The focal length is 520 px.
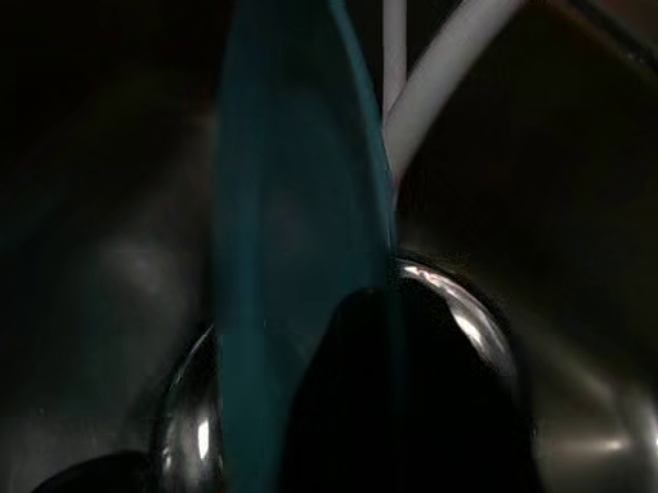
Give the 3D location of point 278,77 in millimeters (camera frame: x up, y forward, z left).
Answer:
(57, 176, 17)

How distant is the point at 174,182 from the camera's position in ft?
0.967

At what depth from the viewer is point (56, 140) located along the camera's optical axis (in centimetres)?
26.3

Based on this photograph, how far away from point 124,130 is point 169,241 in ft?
0.223

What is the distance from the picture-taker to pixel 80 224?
293 millimetres

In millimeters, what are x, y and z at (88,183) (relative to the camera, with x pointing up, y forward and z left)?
(34, 281, 128)

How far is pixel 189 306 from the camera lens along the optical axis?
0.299 metres

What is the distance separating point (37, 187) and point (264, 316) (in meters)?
0.156

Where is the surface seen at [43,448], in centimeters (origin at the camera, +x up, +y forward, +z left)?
(-9.2, 24.7, 13.1)

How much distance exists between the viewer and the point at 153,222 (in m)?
0.305

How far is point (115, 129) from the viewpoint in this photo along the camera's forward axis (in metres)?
0.273

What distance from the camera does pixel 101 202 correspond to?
0.292m

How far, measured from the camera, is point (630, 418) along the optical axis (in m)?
0.306

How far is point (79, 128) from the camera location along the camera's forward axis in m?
0.266
